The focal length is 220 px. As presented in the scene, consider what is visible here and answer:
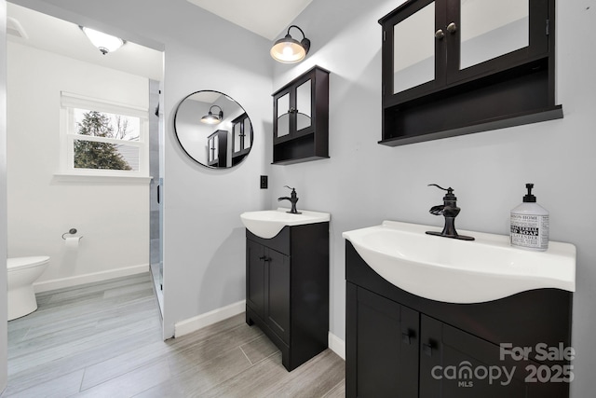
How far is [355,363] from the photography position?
3.16 feet

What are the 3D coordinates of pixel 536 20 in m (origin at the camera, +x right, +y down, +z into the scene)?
(0.80, -0.60, 0.74)

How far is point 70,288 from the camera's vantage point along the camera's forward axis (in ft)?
7.95

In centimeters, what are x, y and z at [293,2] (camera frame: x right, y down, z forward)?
(-3, -154, 171)

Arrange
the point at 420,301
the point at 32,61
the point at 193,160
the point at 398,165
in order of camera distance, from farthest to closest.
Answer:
the point at 32,61 > the point at 193,160 > the point at 398,165 > the point at 420,301

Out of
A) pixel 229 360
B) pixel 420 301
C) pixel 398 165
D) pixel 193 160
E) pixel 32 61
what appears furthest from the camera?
pixel 32 61

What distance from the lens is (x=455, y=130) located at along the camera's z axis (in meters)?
0.89

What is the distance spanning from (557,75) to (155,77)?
12.0 ft

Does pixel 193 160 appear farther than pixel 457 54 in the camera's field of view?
Yes

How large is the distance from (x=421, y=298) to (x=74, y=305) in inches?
117

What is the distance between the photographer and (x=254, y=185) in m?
2.08

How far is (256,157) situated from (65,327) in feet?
6.82

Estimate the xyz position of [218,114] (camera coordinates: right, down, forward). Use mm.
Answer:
(-684, -728, 1876)

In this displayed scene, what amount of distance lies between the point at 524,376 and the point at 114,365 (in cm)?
202

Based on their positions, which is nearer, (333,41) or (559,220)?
(559,220)

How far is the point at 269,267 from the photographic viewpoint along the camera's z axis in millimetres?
1539

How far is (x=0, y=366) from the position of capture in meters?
1.15

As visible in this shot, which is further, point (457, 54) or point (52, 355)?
point (52, 355)

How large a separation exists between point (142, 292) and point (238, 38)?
276 cm

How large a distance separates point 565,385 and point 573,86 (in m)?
0.89

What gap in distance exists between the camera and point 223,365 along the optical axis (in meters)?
1.39

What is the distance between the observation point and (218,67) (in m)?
1.86

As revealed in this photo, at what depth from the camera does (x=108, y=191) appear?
2660mm
